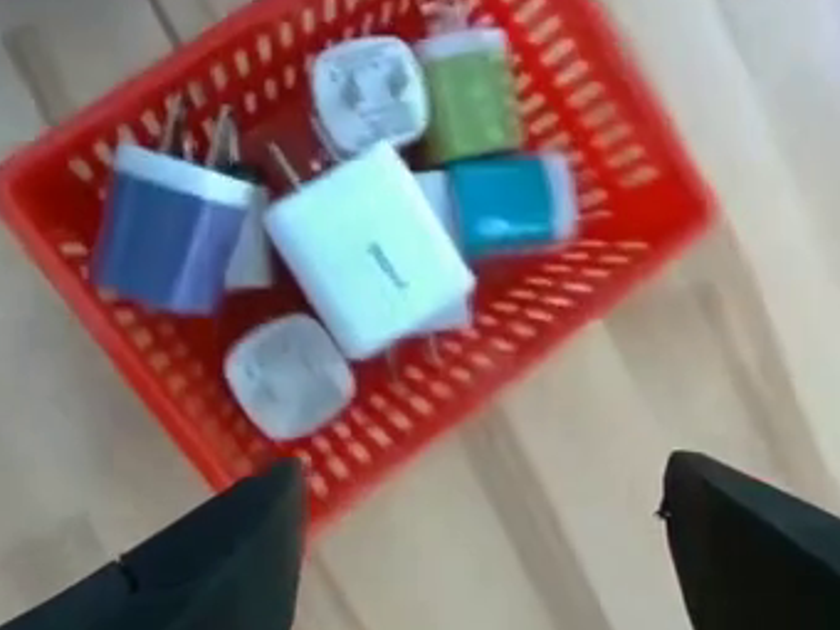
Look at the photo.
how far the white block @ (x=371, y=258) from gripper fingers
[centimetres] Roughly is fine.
11
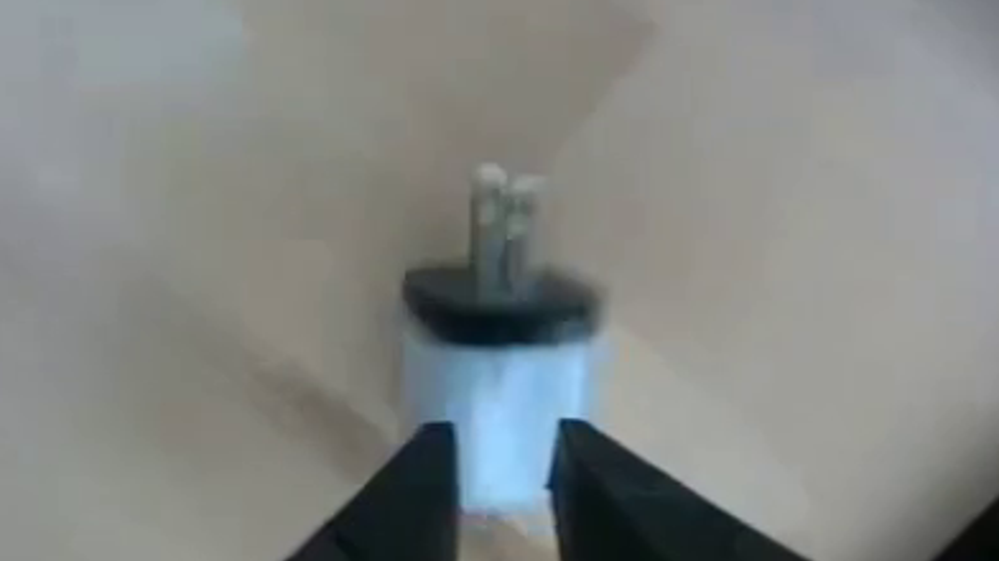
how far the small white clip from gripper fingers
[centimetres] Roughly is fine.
2
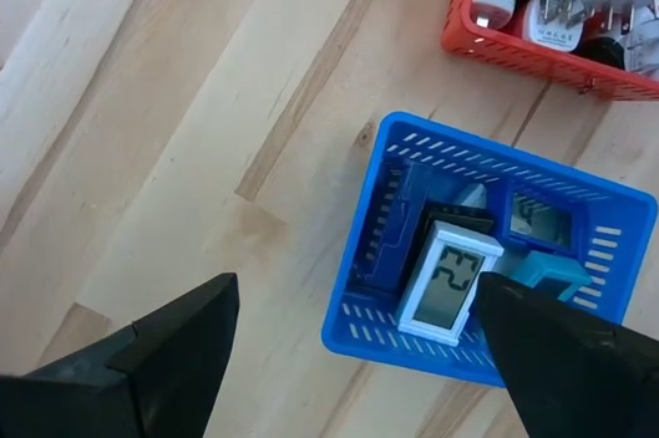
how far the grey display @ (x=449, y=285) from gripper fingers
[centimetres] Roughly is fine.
12
